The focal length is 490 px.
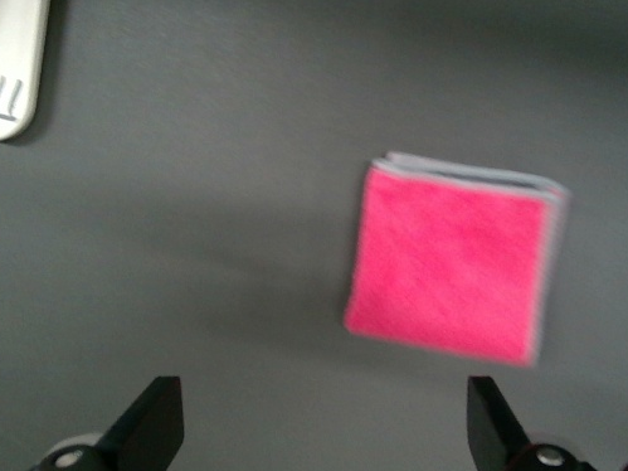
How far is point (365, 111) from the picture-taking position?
0.32 metres

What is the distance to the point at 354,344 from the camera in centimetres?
34.5

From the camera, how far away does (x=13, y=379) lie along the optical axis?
1.339ft

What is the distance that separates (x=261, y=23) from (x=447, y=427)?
30.7cm

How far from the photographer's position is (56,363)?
398 millimetres

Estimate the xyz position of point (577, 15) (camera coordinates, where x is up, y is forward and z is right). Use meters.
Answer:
(0.136, 0.284, 0.162)

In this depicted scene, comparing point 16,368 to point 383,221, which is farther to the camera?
point 16,368

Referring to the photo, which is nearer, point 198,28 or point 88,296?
point 198,28

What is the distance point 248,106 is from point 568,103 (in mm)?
209

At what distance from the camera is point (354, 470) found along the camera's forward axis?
35.9 centimetres

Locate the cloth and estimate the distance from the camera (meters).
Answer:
(454, 263), 0.306 meters

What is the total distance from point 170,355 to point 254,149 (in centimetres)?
16.8

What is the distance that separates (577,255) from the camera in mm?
304

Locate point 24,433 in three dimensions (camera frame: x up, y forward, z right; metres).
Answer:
(-0.160, 0.414, -0.234)

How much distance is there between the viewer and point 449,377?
0.33 m

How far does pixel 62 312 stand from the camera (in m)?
0.39

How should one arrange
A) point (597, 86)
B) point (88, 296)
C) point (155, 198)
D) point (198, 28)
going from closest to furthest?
1. point (597, 86)
2. point (198, 28)
3. point (155, 198)
4. point (88, 296)

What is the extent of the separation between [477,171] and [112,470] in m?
0.26
